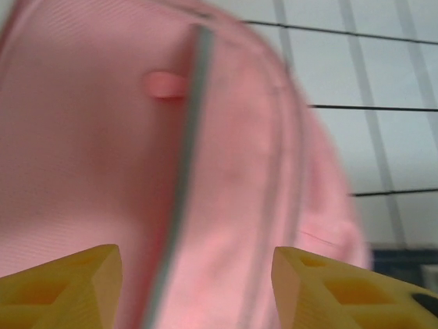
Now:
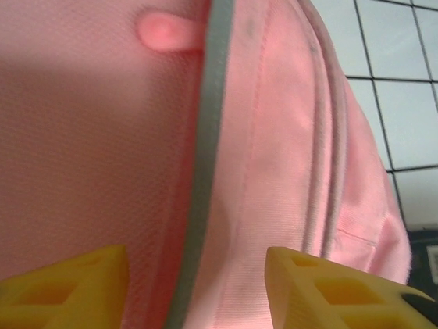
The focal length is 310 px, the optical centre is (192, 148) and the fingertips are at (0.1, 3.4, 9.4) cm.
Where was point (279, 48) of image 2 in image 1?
[245, 95]
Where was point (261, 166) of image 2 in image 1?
[230, 178]
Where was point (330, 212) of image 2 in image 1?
[296, 217]
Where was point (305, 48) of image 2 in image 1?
[268, 93]
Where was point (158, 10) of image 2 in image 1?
[158, 70]
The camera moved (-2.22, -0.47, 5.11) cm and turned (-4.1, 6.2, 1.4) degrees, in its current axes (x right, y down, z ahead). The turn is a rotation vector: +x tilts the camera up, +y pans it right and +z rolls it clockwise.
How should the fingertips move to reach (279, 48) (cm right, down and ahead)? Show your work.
In image 1: (245, 95)
Lens distortion: small
Corrected for the turn = (245, 95) rotated by (4.1, -6.2, -1.4) degrees = (210, 72)
Shift in x = 210 - 279 = -69 px
Pixels from centre = 210 - 192 = 18 px
Depth = (focal length · move right - pixels from centre · move ahead) / shift = (310 · (-2.22) - 18 · 5.11) / (-69) = (-688.2 - 91.98) / (-69) = -780.18 / (-69) = 11.3 cm
Right of the camera = (x - centre x) · depth / focal length = (279 - 192) · 11.3 / 310 = 3.2 cm
Down from the camera = (y - centre y) · depth / focal length = (48 - 148) · 11.3 / 310 = -3.6 cm
Offset = (right, down, depth) - fingertips = (3.2, -3.6, 11.3) - (0.1, 3.4, 9.4) = (3.1, -7.0, 1.9) cm
Would the fingertips close on that exact spot? no
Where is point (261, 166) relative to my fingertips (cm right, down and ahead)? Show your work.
In image 1: (230, 178)
Lens distortion: small
Corrected for the turn = (230, 178) rotated by (4.1, -6.2, -1.4) degrees = (197, 155)
Shift in x = 197 - 261 = -64 px
Pixels from centre = 197 - 192 = 5 px
Depth = (focal length · move right - pixels from centre · move ahead) / shift = (310 · (-2.22) - 5 · 5.11) / (-64) = (-688.2 - 25.55) / (-64) = -713.75 / (-64) = 11.2 cm
Right of the camera = (x - centre x) · depth / focal length = (261 - 192) · 11.2 / 310 = 2.5 cm
Down from the camera = (y - centre y) · depth / focal length = (166 - 148) · 11.2 / 310 = 0.7 cm
Offset = (right, down, depth) - fingertips = (2.5, 0.7, 11.2) - (0.1, 3.4, 9.4) = (2.4, -2.7, 1.8) cm
Would the fingertips close on that exact spot? no
